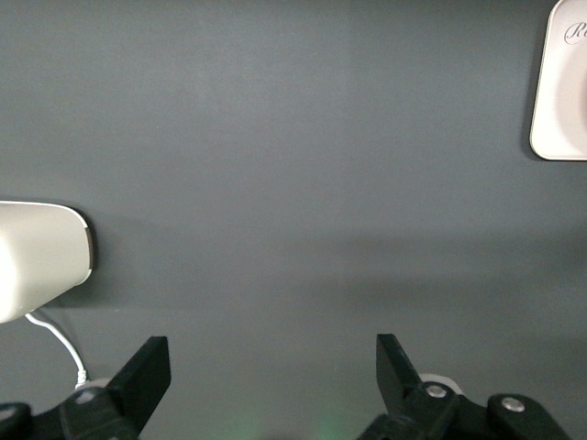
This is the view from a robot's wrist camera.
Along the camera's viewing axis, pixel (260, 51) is 50.0 cm out.
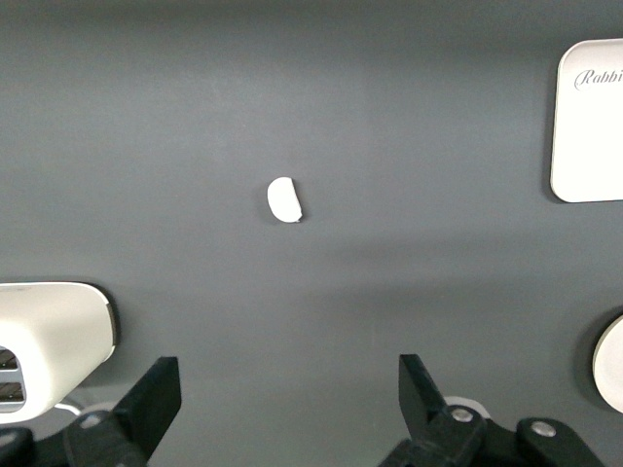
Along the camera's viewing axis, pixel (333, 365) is 60.2 cm out.
